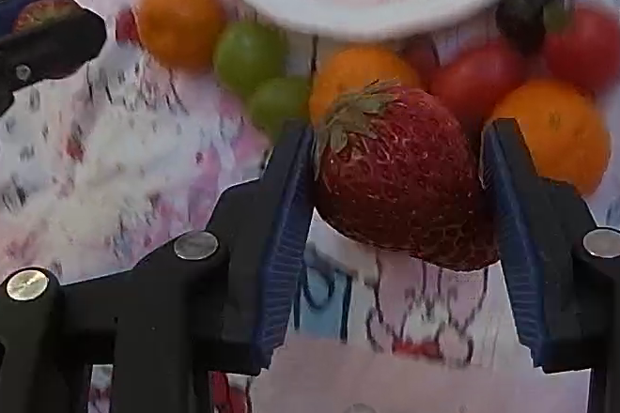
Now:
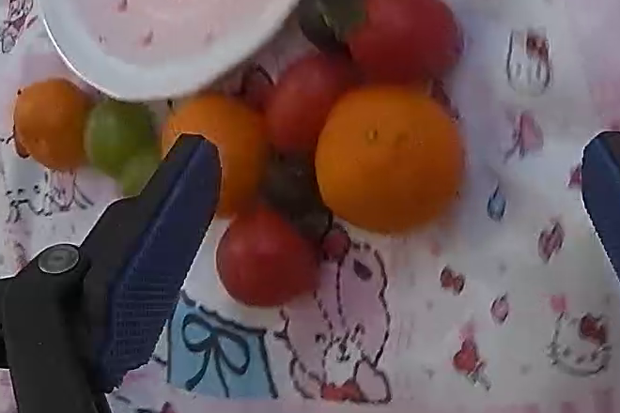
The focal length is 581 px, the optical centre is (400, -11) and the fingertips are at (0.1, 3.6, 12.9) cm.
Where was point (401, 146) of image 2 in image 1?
[577, 137]
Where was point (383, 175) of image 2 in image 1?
[556, 155]
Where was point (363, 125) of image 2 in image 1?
[547, 110]
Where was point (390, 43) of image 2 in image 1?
[583, 52]
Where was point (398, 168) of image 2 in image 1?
[569, 153]
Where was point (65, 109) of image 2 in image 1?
[200, 11]
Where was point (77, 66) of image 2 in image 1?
out of view
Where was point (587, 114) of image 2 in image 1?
out of view
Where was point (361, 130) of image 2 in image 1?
[545, 114]
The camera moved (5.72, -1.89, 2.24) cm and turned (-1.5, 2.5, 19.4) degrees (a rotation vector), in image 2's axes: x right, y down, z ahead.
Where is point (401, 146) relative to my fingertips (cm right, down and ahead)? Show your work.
Match in image 1: (577, 137)
Lens distortion: too large to triangulate
Depth ≈ 14.8 cm
Right of the camera = (x - centre x) · depth / focal length = (401 - 400) · 14.8 / 581 = 0.0 cm
Down from the camera = (y - centre y) · depth / focal length = (146 - (-11)) · 14.8 / 581 = 4.0 cm
From the fingertips = (right, down, depth) - fingertips = (0.0, 4.0, 14.8) - (0.1, 3.6, 12.9) = (-0.1, 0.4, 1.9) cm
Between the fingers? no
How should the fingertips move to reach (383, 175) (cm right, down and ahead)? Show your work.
Match in image 1: (556, 155)
Lens distortion: significant, but it mostly cancels in the depth
Without the rotation = (556, 155) rotated by (1.5, -2.5, -19.4) degrees = (571, 81)
Disparity in x = 571 - 383 = 188 px
Pixels from centre = 571 - 400 = 171 px
Depth = (focal length · move right - pixels from centre · move ahead) / disparity = (581 · 5.72 - 171 · 2.24) / 188 = (3323.32 - 383.04) / 188 = 2940.28 / 188 = 15.6 cm
Right of the camera ≈ -0.5 cm
Down from the camera ≈ 5.2 cm
From the fingertips = (right, down, depth) - fingertips = (-0.5, 5.2, 15.6) - (0.1, 3.6, 12.9) = (-0.6, 1.6, 2.7) cm
Between the fingers? no
